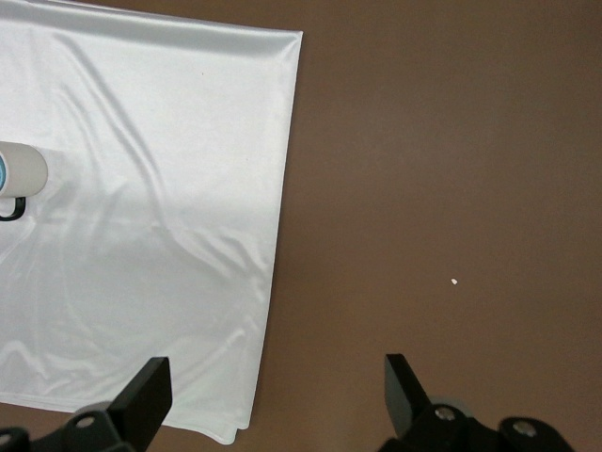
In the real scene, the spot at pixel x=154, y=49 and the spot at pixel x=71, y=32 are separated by 13 centimeters, point to point.
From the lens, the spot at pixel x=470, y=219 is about 58 centimeters away.
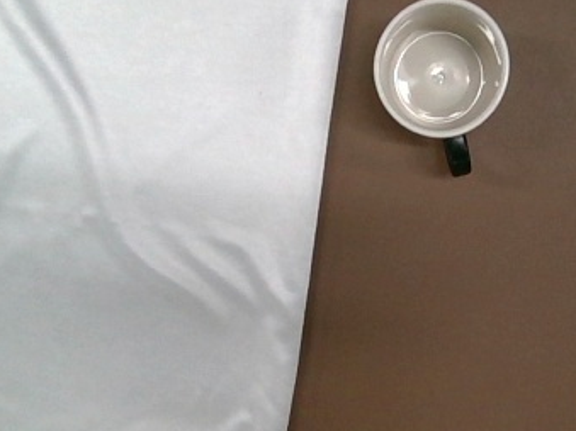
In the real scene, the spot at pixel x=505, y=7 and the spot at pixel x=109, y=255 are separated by 40 centimeters, point to point.
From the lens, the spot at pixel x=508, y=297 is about 55 centimeters away.
